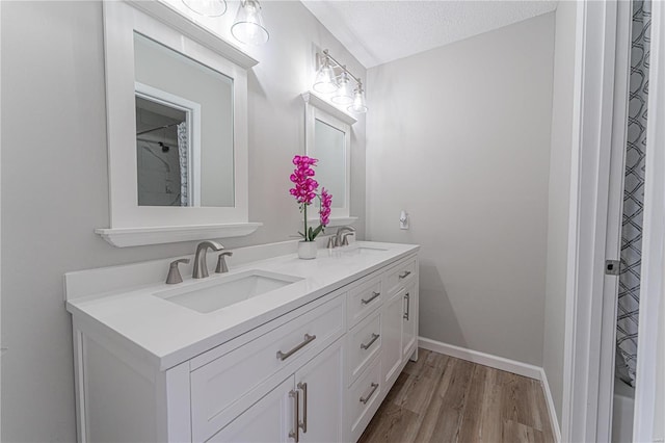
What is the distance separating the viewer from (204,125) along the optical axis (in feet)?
3.70

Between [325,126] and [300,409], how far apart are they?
162 centimetres

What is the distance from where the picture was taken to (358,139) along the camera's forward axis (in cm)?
234

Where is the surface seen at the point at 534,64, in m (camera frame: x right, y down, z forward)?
(1.33, -1.03, 1.78)

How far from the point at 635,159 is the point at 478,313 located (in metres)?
1.36

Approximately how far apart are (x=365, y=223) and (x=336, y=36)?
1472 mm

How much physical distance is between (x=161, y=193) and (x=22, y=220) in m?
0.35

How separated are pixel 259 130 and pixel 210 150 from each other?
32 centimetres

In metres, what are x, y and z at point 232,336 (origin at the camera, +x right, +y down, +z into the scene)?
(-0.23, 0.27, 0.63)

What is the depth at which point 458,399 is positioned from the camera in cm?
162

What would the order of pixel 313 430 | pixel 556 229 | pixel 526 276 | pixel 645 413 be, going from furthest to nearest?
pixel 526 276, pixel 556 229, pixel 313 430, pixel 645 413

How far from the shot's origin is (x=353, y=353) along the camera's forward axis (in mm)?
1177

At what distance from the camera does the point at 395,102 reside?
2.30 m

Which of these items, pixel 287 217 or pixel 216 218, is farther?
pixel 287 217

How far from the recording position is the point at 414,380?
5.92 ft

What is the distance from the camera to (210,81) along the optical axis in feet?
3.75

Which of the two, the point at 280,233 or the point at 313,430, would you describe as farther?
the point at 280,233

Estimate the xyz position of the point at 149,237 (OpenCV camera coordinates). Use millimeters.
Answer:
(-621, 55, 916)

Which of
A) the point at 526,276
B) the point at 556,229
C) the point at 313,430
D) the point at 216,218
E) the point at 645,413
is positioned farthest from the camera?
the point at 526,276

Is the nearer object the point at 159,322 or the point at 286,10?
the point at 159,322

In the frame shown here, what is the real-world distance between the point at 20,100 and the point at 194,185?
497mm

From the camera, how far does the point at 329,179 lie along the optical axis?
6.38 feet

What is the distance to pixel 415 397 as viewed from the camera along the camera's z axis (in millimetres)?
1636
